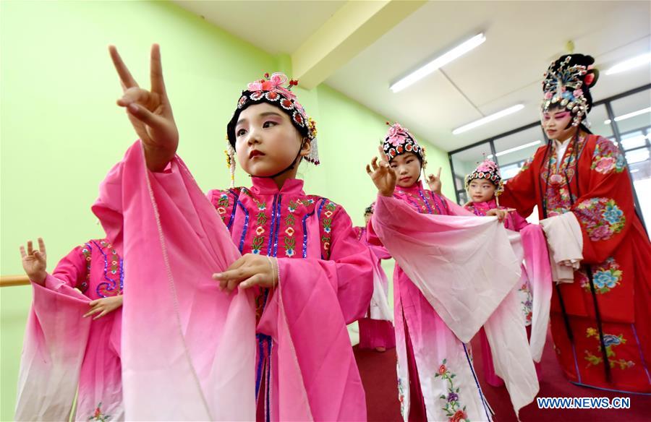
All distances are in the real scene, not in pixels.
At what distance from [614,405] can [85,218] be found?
9.59 feet

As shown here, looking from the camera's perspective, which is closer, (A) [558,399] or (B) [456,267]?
(B) [456,267]

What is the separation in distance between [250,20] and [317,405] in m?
2.93

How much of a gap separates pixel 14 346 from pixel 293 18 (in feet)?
9.57

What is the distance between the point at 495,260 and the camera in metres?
1.30

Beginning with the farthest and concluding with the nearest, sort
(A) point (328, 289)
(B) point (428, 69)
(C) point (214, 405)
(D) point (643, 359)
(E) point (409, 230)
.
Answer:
(B) point (428, 69)
(D) point (643, 359)
(E) point (409, 230)
(A) point (328, 289)
(C) point (214, 405)

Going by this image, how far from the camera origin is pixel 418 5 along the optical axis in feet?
7.17

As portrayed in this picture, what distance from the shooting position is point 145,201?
0.52 metres

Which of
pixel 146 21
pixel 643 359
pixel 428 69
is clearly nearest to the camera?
pixel 643 359

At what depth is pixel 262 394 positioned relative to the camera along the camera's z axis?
2.35ft

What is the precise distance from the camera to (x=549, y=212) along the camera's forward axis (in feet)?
6.07

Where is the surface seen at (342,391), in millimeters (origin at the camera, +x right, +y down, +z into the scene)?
(36, 385, 618)

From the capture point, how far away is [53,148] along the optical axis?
1.58 m

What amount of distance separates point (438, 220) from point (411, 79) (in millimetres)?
2998

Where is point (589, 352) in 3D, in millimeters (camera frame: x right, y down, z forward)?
(1450, 778, 1593)

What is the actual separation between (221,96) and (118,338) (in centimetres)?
194

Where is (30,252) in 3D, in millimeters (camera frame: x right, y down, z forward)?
(-1108, 156, 1089)

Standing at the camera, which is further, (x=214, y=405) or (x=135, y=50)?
(x=135, y=50)

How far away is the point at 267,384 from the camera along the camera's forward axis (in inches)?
27.0

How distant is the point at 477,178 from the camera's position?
231 cm

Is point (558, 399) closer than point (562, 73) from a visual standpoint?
Yes

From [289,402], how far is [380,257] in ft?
7.57

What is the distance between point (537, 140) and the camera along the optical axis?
18.7ft
